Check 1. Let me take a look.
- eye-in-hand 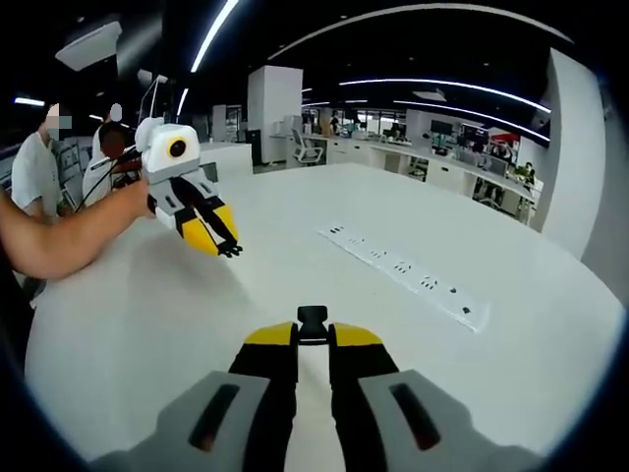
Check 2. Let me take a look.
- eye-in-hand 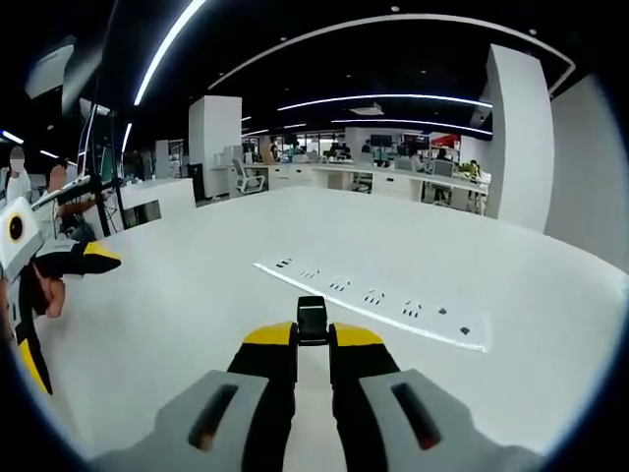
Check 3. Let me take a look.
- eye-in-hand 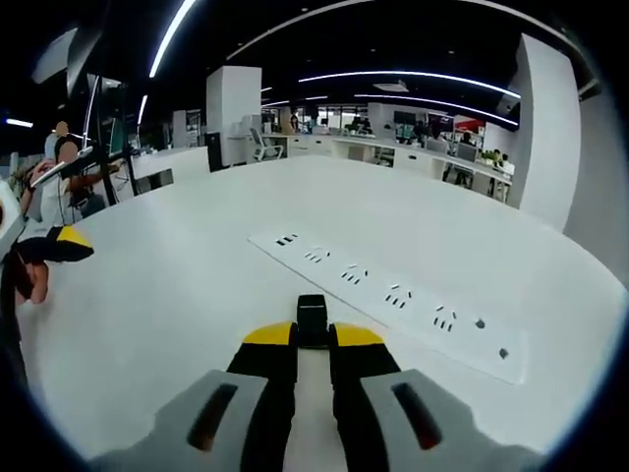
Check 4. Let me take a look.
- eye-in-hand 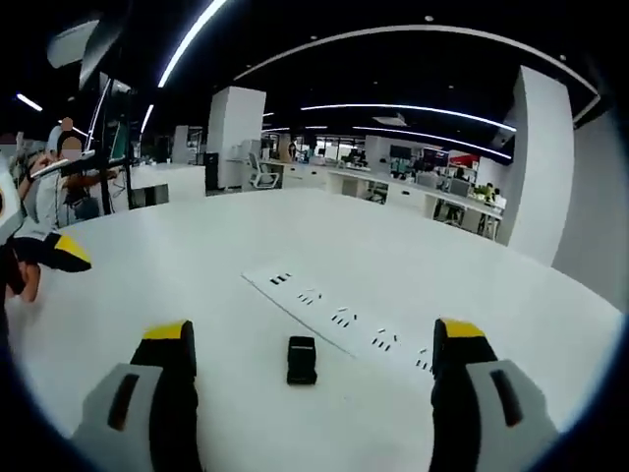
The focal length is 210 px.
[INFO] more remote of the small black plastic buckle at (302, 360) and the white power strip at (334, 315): The white power strip.
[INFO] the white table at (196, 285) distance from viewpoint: 7.5 inches.
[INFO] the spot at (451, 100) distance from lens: 103.8 inches.
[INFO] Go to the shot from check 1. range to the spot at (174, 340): 5.7 inches.
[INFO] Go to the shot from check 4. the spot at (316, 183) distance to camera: 100.1 inches.
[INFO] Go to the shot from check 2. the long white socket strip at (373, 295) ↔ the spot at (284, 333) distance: 5.5 inches.
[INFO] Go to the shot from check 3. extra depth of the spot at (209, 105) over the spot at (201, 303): 146.9 inches.
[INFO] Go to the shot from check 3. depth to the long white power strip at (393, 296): 5.9 inches.
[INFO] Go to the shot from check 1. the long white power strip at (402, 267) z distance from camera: 10.1 inches.
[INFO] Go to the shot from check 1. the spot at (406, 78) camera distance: 129.6 inches.
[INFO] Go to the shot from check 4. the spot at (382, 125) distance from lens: 178.0 inches.
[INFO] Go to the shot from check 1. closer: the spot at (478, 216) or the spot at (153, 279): The spot at (153, 279).
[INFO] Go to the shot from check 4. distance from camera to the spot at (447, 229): 20.3 inches.
